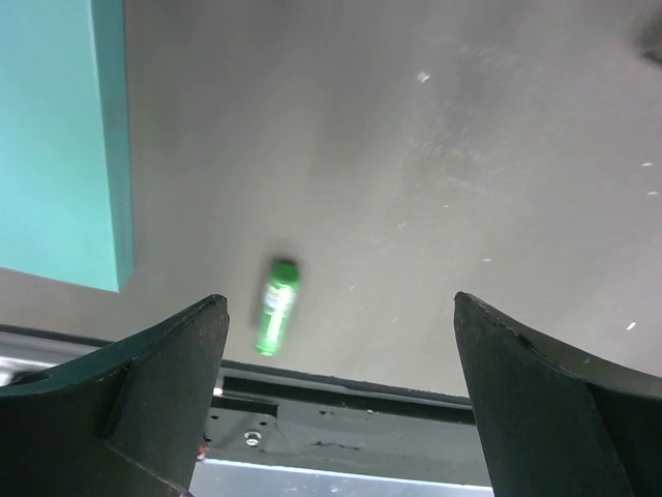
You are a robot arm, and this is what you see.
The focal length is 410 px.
Could you estimate how far the flat teal panel seen at 57,145 is from the camera (centimetres)?
16.2 cm
The point at 120,64 is how far from the camera (centimetres)?
16.0 cm
Tell me the distance from the viewpoint to the point at 430,389. Use centimetres.
33.5 cm
